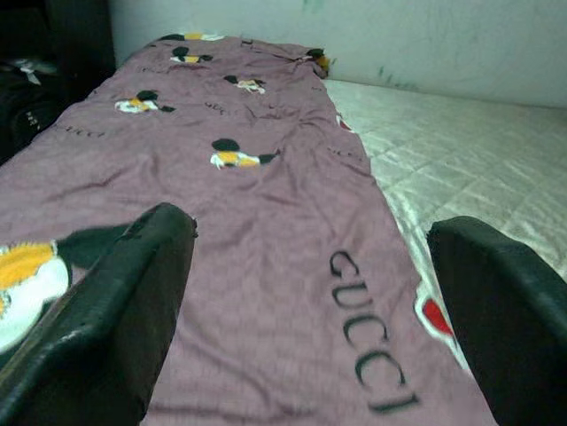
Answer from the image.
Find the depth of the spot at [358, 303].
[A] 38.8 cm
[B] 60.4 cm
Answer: [A] 38.8 cm
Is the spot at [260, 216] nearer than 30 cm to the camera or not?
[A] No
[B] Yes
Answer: [A] No
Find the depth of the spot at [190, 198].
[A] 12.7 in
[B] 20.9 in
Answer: [B] 20.9 in
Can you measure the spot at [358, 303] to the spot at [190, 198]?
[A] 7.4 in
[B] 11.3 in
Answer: [B] 11.3 in
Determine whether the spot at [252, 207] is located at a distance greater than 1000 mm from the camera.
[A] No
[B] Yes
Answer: [A] No
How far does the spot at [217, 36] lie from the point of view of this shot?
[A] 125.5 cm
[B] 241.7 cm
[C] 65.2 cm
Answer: [A] 125.5 cm
